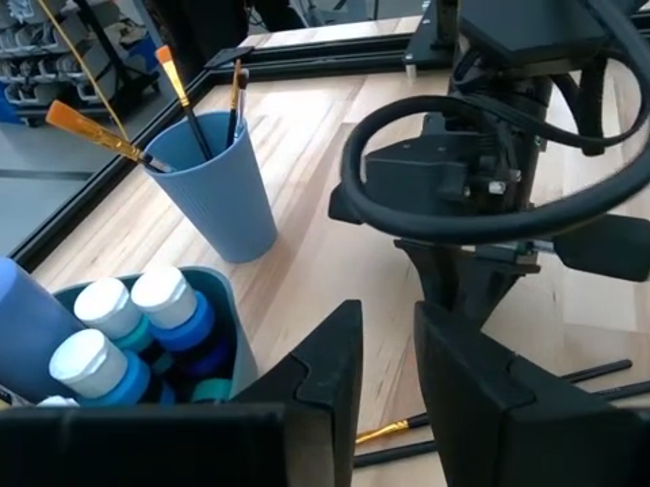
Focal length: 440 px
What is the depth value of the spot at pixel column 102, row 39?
274.7 cm
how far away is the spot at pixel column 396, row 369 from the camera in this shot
27.3 cm
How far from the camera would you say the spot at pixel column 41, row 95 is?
298.1 cm
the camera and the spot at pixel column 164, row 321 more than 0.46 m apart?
Nope
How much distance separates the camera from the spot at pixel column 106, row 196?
52.4 cm
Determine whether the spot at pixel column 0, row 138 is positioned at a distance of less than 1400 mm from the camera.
Nope
